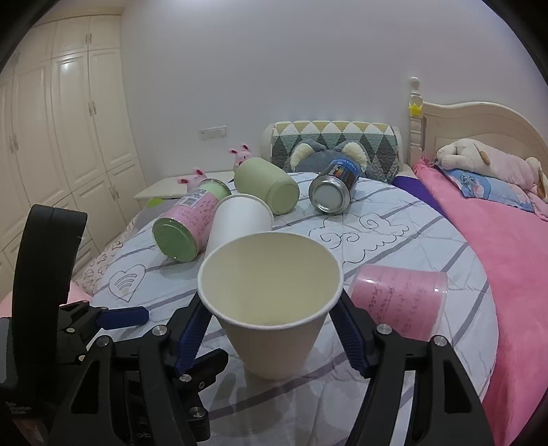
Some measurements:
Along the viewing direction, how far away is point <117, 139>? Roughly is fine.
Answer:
It's 1.38 m away.
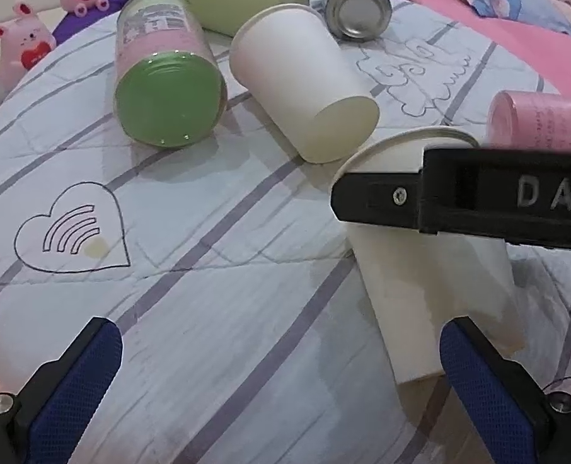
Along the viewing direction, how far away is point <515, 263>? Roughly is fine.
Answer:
It's 0.19 m away.
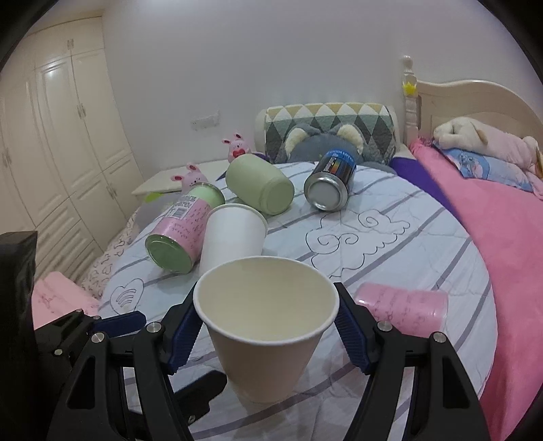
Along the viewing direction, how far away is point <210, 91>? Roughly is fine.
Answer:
It's 1.08 m away.
